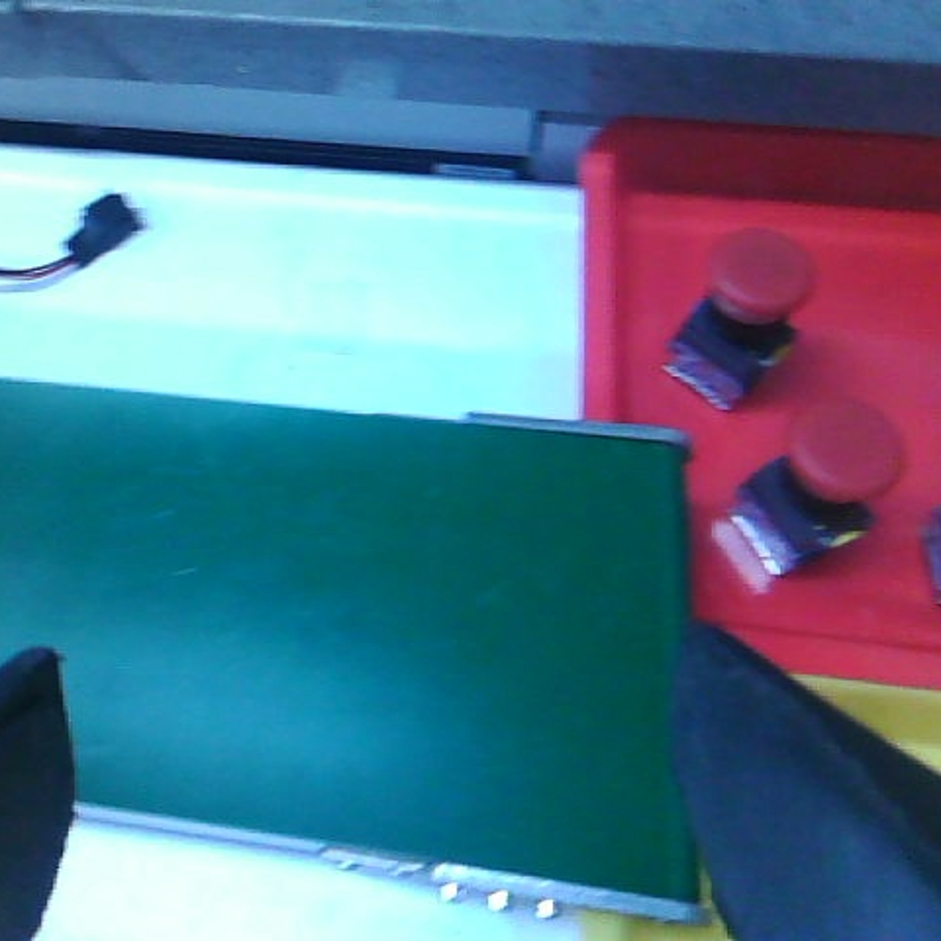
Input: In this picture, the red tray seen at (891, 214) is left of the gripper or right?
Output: Right
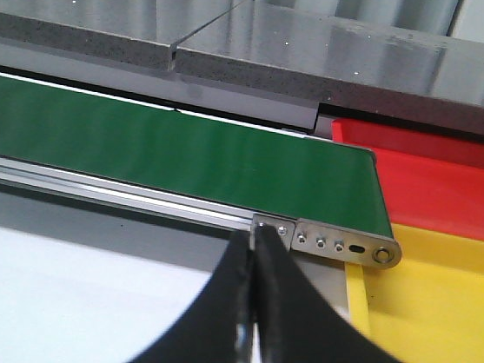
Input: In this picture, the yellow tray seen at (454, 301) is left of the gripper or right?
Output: Right
